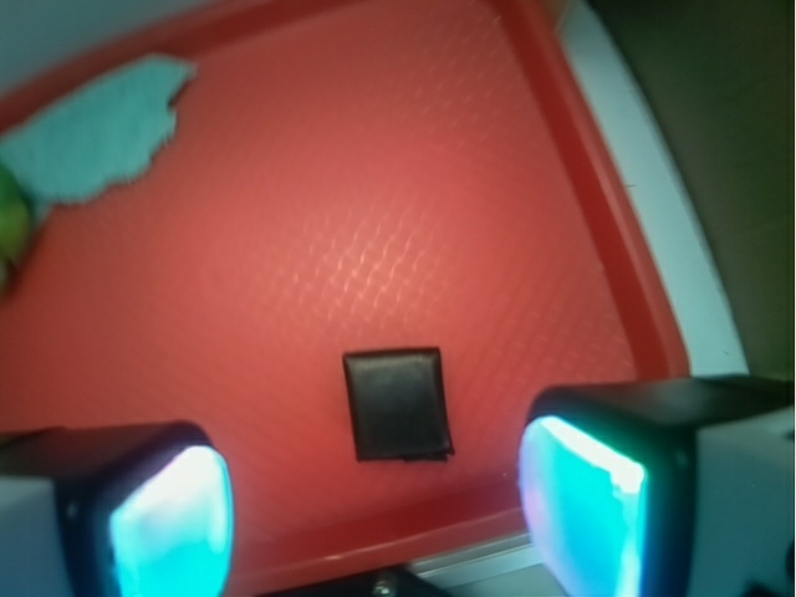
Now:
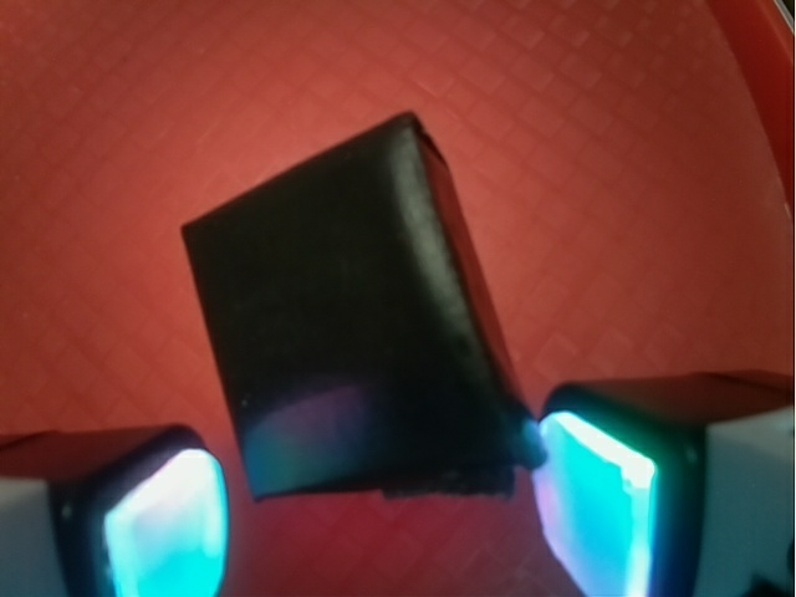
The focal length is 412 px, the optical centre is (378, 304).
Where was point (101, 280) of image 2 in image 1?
[297, 366]
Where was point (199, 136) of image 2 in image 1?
[324, 292]
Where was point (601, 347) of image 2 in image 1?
[520, 355]
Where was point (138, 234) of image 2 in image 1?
[308, 343]
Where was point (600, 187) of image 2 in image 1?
[511, 280]
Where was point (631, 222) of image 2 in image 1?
[528, 294]
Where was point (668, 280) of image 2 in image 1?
[549, 318]
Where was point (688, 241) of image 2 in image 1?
[557, 298]
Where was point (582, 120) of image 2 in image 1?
[499, 248]
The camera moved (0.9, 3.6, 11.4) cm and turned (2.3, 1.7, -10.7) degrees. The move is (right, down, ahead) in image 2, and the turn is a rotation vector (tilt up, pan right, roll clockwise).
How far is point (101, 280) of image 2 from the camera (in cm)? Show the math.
Same point in image 1: (297, 366)
Lens distortion: too large to triangulate
Depth by eye ~ 8.8 cm
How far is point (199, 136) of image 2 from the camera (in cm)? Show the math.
Same point in image 1: (324, 292)
Lens distortion: small
Without the rotation = (324, 292) rotated by (-2.3, -1.7, 10.7) degrees = (313, 297)
Parallax in y = 297 - 136 = 161 px
Pixels from centre = 297 - 304 = -7 px
Depth = (focal length * move down - pixels from centre * move ahead) / parallax = (412 * 3.6 - (-7) * 11.4) / 161 = (1483.2 - (-79.8)) / 161 = 1563 / 161 = 9.7 cm
